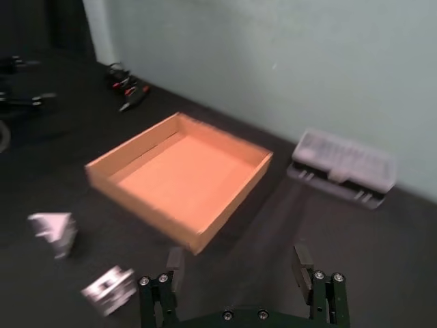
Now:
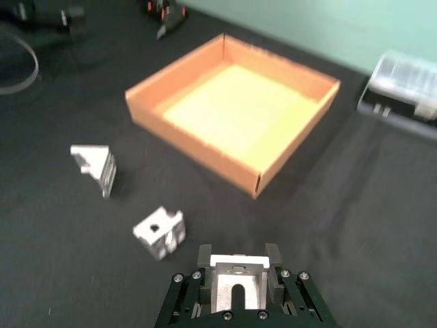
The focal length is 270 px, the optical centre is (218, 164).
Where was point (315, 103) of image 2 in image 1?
[252, 170]
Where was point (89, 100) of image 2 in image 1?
[53, 167]
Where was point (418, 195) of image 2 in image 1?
[334, 246]
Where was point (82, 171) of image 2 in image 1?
[38, 235]
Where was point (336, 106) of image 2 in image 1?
[271, 171]
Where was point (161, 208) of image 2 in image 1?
[112, 267]
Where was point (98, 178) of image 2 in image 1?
[53, 241]
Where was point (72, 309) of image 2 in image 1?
out of view
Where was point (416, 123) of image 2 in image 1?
[332, 185]
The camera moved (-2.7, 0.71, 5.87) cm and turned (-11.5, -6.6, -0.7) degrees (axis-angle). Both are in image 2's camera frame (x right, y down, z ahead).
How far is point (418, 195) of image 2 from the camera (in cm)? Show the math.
Same point in image 1: (334, 246)
Lens distortion: small
With the camera's turn undone = (334, 246) rotated by (11.5, 6.6, 0.7) degrees = (366, 194)
Shift in x = 366 - 418 = -52 px
Pixels from centre = 366 - 218 = 148 px
Depth = (focal length * move right - pixels from centre * move ahead) / shift = (270 * (-2.7) - 148 * 5.87) / (-52) = (-729 - 868.76) / (-52) = -1597.76 / (-52) = 30.7 cm
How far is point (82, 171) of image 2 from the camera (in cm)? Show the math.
Same point in image 1: (38, 235)
Lens distortion: small
With the camera's turn undone = (38, 235) rotated by (11.5, 6.6, 0.7) degrees = (84, 175)
Shift in y = 175 - 171 = 4 px, too small to triangulate
Estimated depth ≈ 30.2 cm
